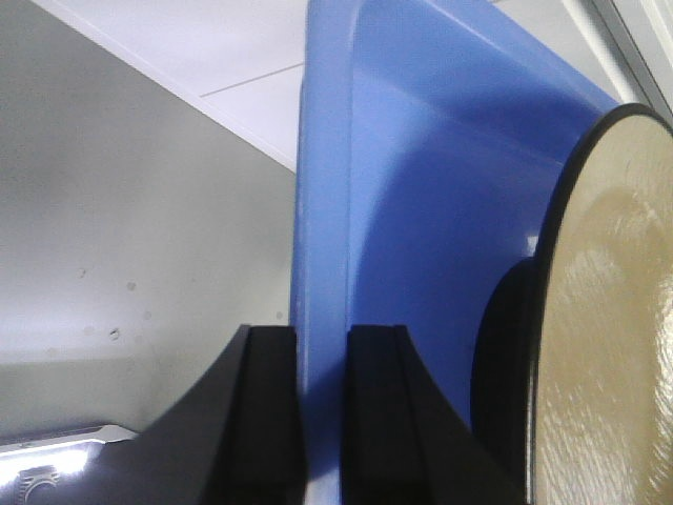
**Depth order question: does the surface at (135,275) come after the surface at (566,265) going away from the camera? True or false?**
true

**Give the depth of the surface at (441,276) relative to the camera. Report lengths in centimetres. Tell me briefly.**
Estimated at 19.6 centimeters.

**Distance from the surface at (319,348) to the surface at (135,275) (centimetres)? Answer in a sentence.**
I'd say 105.6 centimeters.

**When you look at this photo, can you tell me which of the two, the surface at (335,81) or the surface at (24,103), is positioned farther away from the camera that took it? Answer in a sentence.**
The surface at (24,103) is more distant.

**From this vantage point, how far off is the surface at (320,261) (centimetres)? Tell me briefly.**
Looks like 11.3 centimeters.

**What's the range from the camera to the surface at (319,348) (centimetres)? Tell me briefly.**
Roughly 10.0 centimeters.

